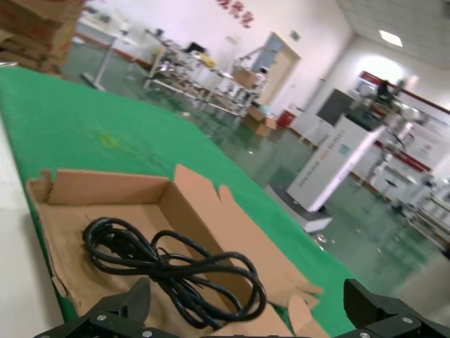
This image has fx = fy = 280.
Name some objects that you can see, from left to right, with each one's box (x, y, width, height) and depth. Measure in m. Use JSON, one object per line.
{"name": "brown cardboard box", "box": [0, 0, 76, 65], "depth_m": 1.536}
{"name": "brown cardboard box", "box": [0, 29, 62, 48], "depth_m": 1.288}
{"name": "open cardboard box", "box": [27, 165, 294, 173], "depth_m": 0.434}
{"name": "black cable", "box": [83, 218, 184, 111], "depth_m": 0.316}
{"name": "brown cardboard box", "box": [233, 68, 24, 21], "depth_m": 5.300}
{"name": "brown cardboard box", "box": [242, 106, 35, 31], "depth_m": 5.648}
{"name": "white robot pedestal", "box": [265, 111, 120, 122], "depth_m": 2.230}
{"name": "red box", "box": [277, 111, 19, 16], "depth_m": 6.898}

